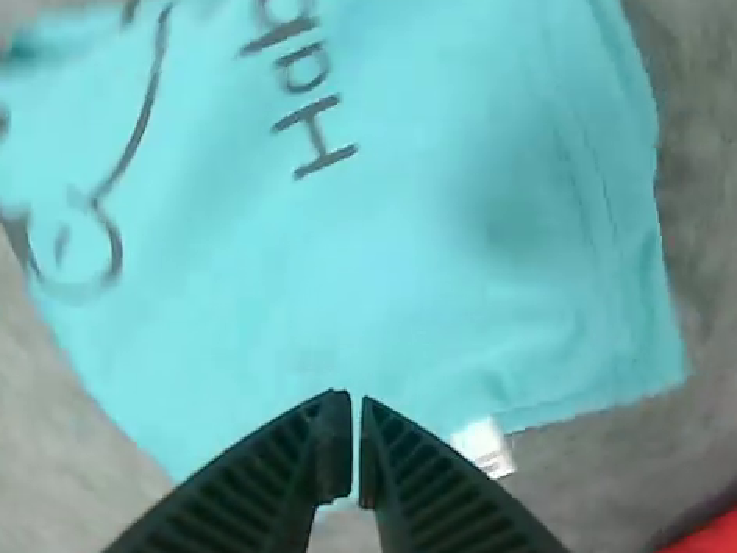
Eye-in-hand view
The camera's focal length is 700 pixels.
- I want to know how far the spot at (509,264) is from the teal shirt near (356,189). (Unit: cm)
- roughly 4.8 cm
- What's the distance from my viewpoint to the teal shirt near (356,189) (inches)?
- About 7.7 in from the camera.
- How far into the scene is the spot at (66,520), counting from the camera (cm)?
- Roughly 24.3 cm from the viewpoint.
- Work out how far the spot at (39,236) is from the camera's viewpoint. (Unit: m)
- Around 0.204 m.
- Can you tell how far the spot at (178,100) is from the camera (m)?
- That's 0.192 m.
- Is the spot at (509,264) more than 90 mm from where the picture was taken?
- yes
